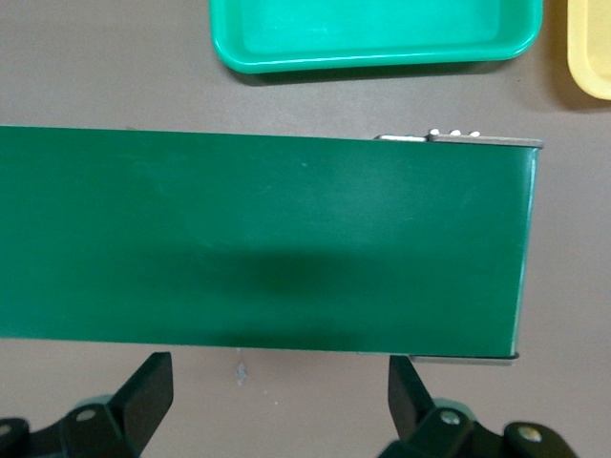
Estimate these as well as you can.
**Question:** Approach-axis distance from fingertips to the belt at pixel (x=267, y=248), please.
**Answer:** Something like 9.6 cm.

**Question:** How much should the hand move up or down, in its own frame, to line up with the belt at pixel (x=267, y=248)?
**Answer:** In the gripper frame, the vertical correction needed to align with the belt at pixel (x=267, y=248) is 3.6 cm up.

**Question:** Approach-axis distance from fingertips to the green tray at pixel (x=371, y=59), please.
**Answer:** Something like 14.1 cm.

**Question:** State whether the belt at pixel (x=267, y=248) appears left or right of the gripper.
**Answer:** I'd say left.

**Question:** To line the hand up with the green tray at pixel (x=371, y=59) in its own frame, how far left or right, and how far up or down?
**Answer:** The gripper should go 6.1 cm right and 17.7 cm up.

